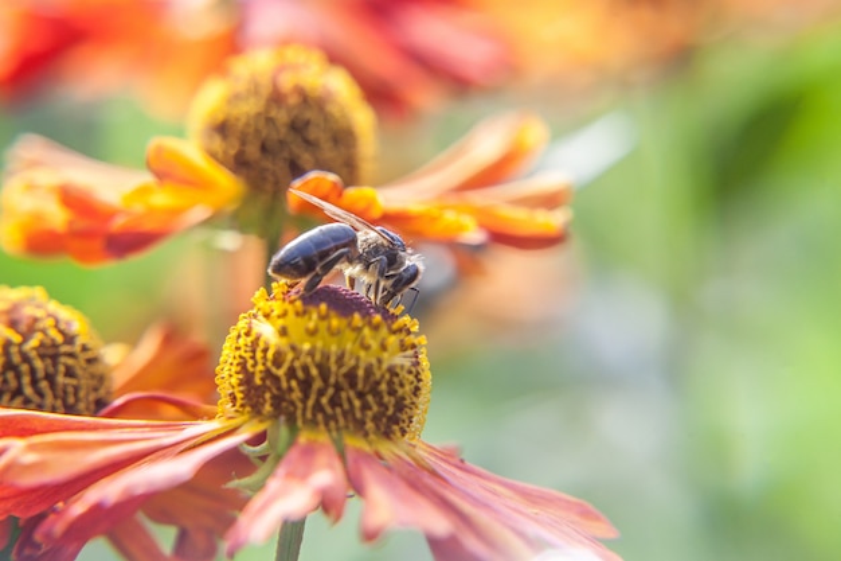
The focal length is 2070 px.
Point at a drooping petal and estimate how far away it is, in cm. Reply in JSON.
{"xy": [132, 487], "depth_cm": 16.1}
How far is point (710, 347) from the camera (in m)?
0.275
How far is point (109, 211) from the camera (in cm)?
20.9
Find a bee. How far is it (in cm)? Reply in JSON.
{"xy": [349, 256], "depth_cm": 20.1}
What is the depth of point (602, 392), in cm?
29.2
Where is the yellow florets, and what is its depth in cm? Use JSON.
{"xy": [327, 366], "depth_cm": 18.8}
